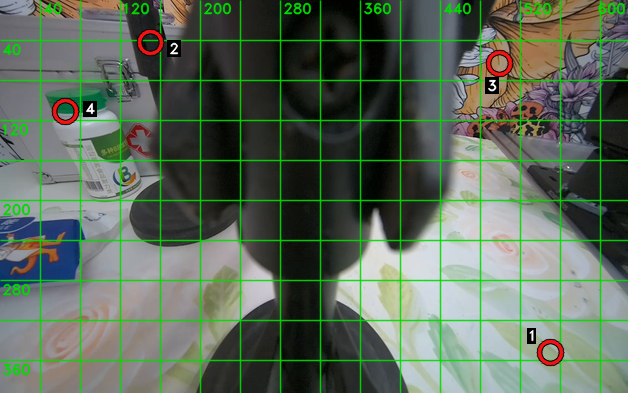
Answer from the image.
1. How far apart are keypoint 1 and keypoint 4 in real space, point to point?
Straight line: 443 mm.
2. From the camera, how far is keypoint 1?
Its depth is about 152 mm.
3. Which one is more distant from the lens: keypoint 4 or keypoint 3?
That would be keypoint 3.
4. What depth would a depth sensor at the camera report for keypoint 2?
Roughly 165 mm.
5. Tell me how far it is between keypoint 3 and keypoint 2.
It's about 642 mm.
